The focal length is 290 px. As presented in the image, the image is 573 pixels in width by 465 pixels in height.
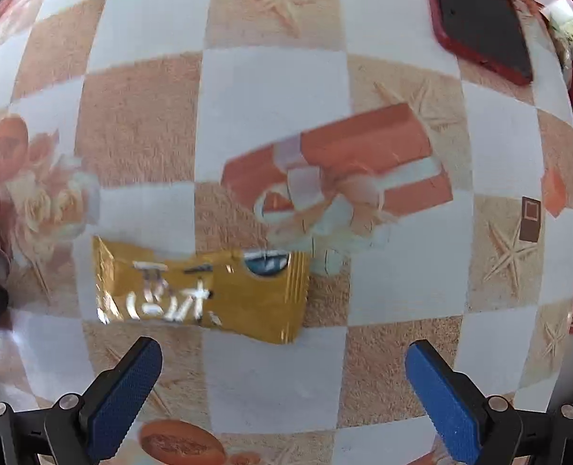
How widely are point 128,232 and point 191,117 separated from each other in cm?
7.2

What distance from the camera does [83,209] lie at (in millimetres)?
143

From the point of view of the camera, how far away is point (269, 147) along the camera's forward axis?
148 mm

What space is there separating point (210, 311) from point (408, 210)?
4.78 inches

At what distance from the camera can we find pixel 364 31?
5.69 inches

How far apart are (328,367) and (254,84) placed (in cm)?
16.8

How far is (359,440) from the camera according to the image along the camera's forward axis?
16.7cm

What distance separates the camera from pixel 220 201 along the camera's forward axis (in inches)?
5.86

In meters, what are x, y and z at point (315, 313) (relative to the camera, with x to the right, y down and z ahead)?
(0.016, 0.045, 0.157)

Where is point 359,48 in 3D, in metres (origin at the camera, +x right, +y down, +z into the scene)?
(0.043, -0.110, 0.145)

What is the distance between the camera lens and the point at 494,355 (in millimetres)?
169

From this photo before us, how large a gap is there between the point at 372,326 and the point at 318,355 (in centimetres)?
3.6

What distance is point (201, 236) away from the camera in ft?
0.490

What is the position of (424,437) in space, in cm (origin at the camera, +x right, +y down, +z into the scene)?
(11.1, 16.0, 17.1)

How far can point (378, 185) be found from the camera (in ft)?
0.503

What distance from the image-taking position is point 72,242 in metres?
0.144

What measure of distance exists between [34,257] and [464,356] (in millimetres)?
307

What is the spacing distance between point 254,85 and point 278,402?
18.6 centimetres
